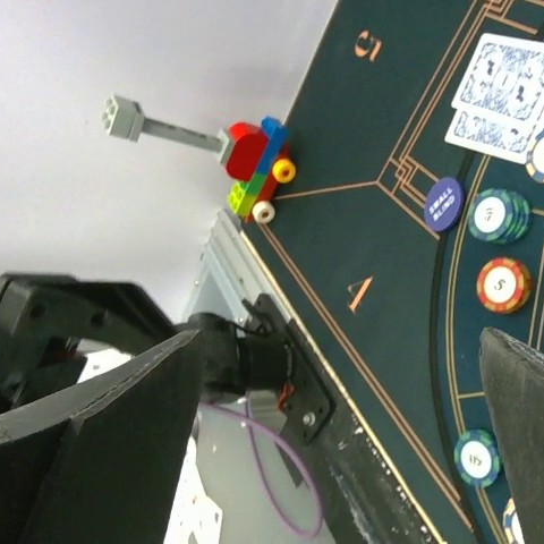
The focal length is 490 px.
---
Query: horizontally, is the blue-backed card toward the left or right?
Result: right
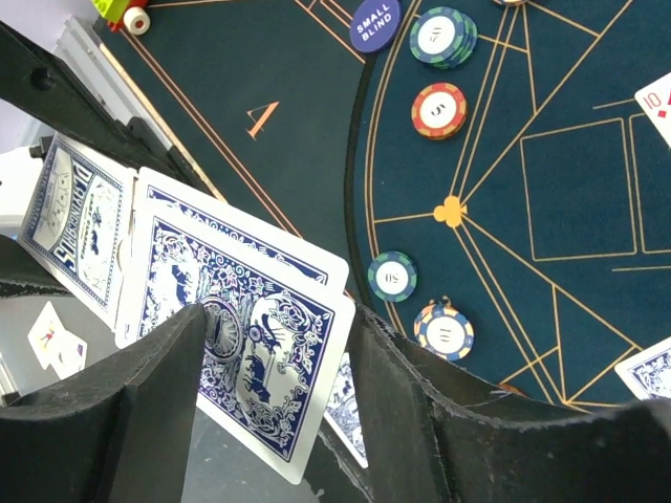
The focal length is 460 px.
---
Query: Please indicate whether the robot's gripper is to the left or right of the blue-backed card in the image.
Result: right
